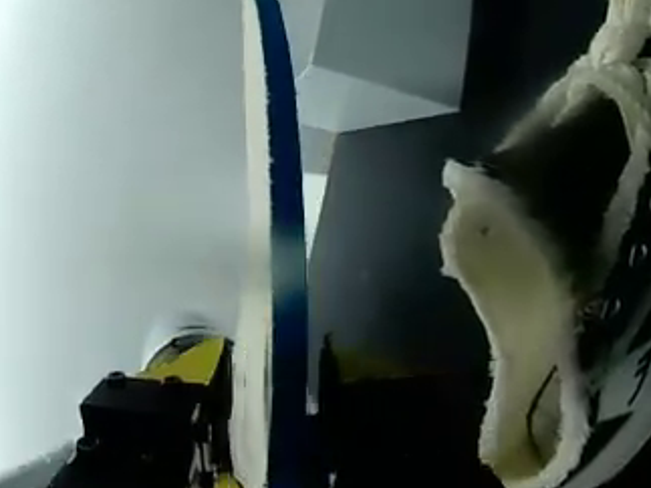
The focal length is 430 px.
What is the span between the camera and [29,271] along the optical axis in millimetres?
1398

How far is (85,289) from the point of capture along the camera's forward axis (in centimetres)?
146.8

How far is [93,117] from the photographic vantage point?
52.84 inches

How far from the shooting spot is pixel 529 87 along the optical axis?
0.866ft

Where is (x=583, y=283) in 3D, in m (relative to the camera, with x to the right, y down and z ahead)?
(0.069, 0.013, 0.099)

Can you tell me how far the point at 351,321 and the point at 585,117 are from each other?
42.4 centimetres

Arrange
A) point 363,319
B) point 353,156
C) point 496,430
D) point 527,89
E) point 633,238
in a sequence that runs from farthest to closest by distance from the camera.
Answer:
point 353,156 > point 363,319 > point 527,89 > point 496,430 > point 633,238

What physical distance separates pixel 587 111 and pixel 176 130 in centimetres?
149.7

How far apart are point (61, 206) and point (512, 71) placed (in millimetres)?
1582

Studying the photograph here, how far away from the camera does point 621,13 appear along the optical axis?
0.345ft

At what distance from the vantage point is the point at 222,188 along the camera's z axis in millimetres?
1513

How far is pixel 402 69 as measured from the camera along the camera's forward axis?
0.333 m

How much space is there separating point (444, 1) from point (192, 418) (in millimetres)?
383

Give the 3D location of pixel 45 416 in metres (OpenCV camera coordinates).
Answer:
(-1.230, 0.840, 1.522)

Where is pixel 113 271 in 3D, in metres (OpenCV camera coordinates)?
(-0.798, 0.121, 1.481)

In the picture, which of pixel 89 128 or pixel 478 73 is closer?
pixel 478 73

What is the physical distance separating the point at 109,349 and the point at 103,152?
0.795 metres

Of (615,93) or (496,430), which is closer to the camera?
(615,93)

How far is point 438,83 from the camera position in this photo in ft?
1.131

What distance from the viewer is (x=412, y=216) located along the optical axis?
41.4 centimetres

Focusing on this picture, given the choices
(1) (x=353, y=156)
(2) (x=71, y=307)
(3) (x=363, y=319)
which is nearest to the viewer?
(3) (x=363, y=319)

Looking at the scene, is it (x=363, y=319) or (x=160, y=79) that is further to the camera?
(x=160, y=79)

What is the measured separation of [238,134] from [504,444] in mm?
1456
